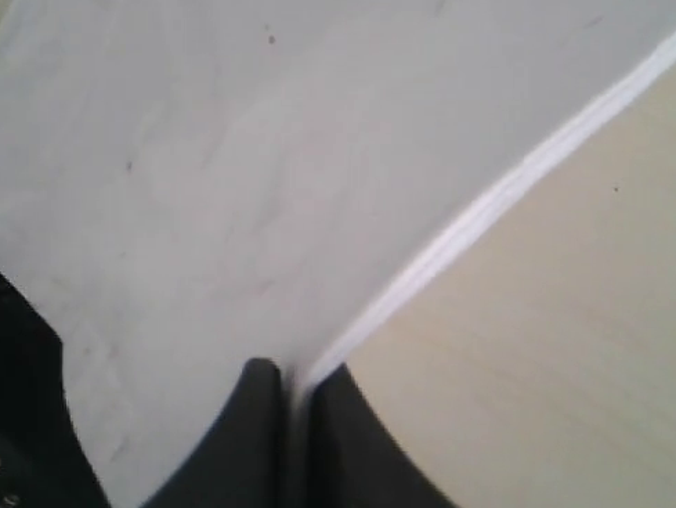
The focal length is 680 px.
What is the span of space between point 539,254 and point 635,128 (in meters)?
0.066

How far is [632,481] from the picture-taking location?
283 millimetres

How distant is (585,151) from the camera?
0.302m

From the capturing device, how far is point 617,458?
0.285 metres

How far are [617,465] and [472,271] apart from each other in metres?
0.095

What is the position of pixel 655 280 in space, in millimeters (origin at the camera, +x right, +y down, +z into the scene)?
(129, 10, 288)

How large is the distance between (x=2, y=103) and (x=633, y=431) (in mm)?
390

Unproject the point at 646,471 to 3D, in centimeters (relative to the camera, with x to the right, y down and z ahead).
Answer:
(12.1, 8.5, 28.1)

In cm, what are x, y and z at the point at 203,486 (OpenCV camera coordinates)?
(-1.5, 2.6, 7.7)

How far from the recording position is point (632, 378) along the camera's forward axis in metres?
0.287

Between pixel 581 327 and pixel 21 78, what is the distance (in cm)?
35.0

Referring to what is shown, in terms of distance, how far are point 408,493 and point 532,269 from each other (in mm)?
240

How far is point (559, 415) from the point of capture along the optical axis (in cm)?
29.4

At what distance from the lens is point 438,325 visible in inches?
12.38

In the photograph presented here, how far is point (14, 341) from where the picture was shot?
0.429 metres

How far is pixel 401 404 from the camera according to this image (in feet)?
1.036

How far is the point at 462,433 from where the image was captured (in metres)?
0.306

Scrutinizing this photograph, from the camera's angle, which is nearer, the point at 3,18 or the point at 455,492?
the point at 455,492

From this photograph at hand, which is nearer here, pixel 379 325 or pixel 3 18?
pixel 379 325

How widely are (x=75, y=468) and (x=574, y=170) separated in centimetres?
27.9

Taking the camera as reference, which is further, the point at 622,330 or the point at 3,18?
the point at 3,18
